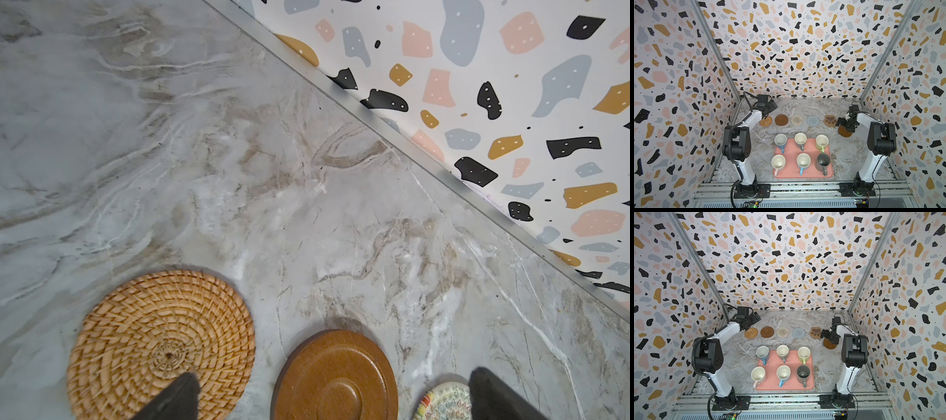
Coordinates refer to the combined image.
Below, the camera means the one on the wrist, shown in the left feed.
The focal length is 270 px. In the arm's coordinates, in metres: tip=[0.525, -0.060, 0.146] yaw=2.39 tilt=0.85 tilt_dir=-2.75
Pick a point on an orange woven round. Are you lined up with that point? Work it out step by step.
Orange woven round: pixel (161, 352)
Spot straight below the gripper: (255, 353)
Error right in the image: about -0.060 m
Error up in the image: about 0.004 m
Image right, in the arm's axes = (cos(yaw), sin(yaw)) = (cos(2.39), sin(2.39)) = (-0.731, 0.683)
Image up, in the arm's axes = (-sin(yaw), cos(yaw)) = (-0.683, -0.731)
Move = error right * image right + error up * image up = -0.060 * (-0.731, 0.683) + 0.004 * (-0.683, -0.731) = (0.041, -0.044) m
New position = tip + move = (0.525, -0.060) + (0.041, -0.044) = (0.566, -0.104) m
Length of the move = sqrt(0.041^2 + (-0.044)^2) = 0.060 m
Lined up (within 0.02 m)? 0.060 >= 0.02, so no
